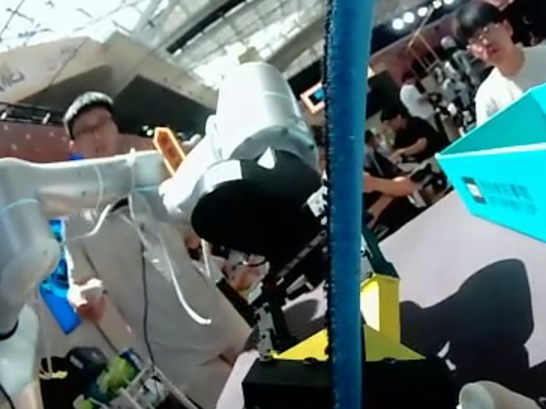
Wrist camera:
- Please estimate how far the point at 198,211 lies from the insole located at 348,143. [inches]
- Somewhere around 7.0 in.
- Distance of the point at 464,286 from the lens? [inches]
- Somewhere near 14.2 in.
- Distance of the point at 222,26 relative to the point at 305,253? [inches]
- My estimate is 251.6 in.
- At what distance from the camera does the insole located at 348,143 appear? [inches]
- Depth: 2.1 in.
